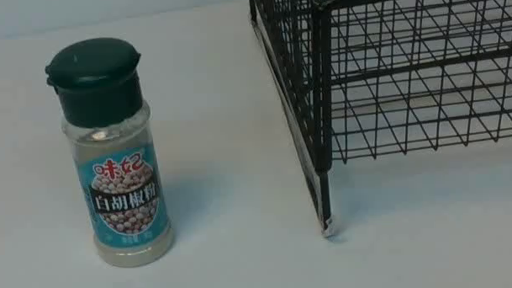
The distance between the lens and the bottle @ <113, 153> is 32.1 centimetres.
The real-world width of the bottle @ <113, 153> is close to 3.6 centimetres.
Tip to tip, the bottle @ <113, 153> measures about 10.6 centimetres.
